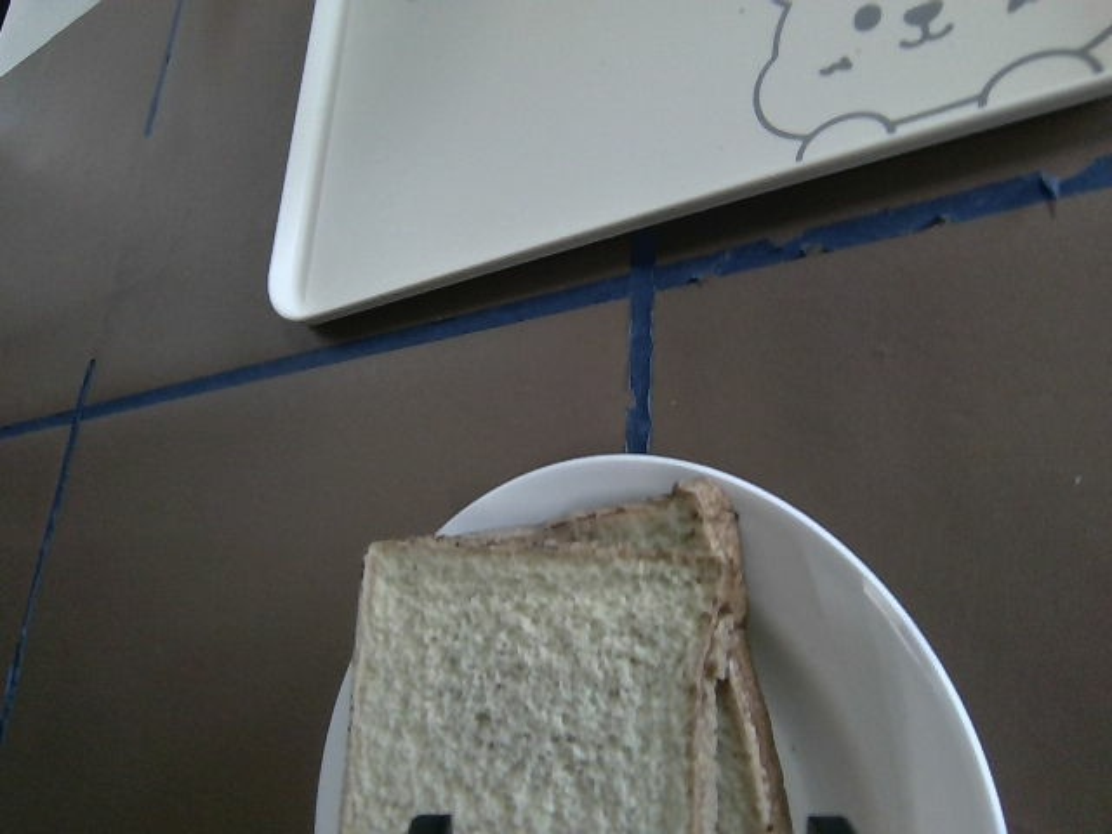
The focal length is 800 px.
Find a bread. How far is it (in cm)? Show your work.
Position in the image: (553, 676)
Edge pixels: (355, 657), (747, 657)
Span in pixels = 747 − 355 = 392 px
Physical span ≈ 10.7 cm
Distance = focal length × physical span / span in pixels = 800 × 10.7 / 392 = 21.8 cm
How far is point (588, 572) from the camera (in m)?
0.203
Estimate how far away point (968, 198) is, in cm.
23.6
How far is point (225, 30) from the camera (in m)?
0.555
